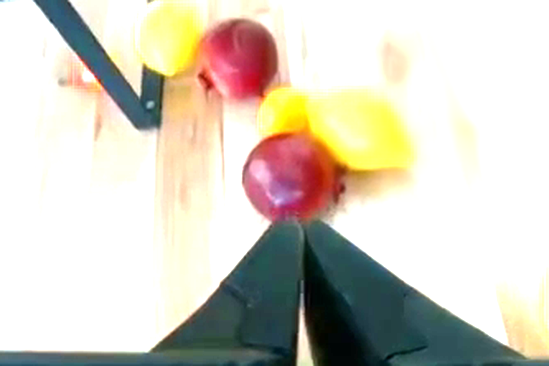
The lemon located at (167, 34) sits 25 centimetres from the gripper's fingertips.
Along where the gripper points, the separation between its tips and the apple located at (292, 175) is 15 centimetres.
